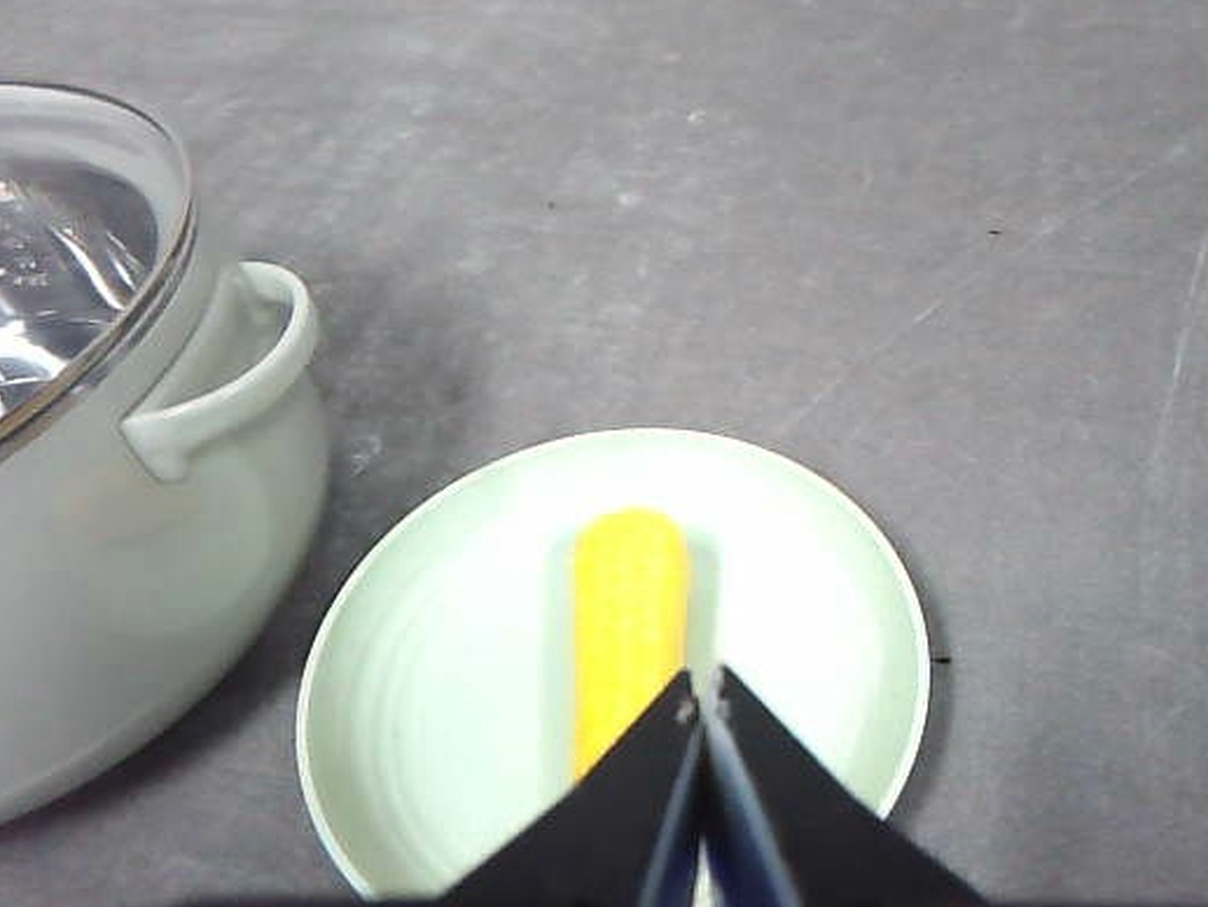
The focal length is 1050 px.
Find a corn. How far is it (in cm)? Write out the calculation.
Pixel: (625, 625)
Endpoints: (573, 644), (685, 644)
Span in pixels = 685 - 573 = 112 px
Real span ≈ 3.6 cm
Distance from the camera = focal length · real span / span in pixels = 1050 · 3.6 / 112 = 33.8 cm
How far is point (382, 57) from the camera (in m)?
0.681
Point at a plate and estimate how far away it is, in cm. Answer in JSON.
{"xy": [428, 686], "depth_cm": 36.1}
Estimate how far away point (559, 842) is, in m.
0.087
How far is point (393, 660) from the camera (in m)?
0.366
